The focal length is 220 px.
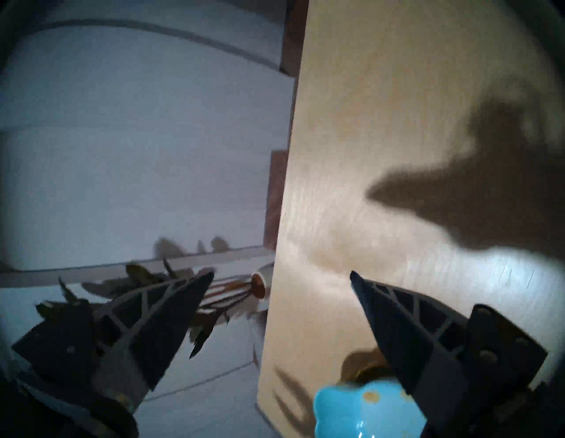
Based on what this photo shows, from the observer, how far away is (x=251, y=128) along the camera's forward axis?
1333 mm

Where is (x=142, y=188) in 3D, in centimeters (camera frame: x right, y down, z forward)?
(-81.6, -17.7, 120.8)

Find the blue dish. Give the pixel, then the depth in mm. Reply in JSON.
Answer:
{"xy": [366, 410], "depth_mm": 248}

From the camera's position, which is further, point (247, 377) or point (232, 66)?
point (247, 377)

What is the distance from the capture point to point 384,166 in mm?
232

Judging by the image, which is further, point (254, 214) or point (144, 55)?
point (254, 214)

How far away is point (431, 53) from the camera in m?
0.17

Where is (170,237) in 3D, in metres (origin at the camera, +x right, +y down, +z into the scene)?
(-0.719, 0.125, 1.376)

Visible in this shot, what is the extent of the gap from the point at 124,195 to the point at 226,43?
1175mm

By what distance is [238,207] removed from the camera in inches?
64.02

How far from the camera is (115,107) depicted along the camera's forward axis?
2.897ft

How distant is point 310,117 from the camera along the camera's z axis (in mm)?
313

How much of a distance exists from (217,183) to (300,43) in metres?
1.14

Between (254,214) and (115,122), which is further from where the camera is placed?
(254,214)

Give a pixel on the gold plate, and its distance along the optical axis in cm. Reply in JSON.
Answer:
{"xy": [378, 372], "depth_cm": 23.5}

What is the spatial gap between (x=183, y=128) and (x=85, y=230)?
80.4 centimetres

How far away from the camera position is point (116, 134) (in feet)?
3.45

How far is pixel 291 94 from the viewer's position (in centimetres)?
143.7

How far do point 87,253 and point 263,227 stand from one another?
1222 mm
